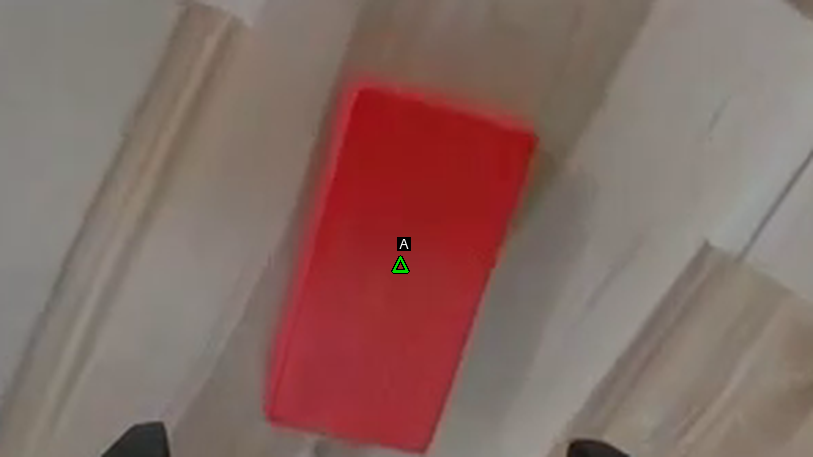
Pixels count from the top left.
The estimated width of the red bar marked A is 3.1 cm.
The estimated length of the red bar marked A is 6.2 cm.
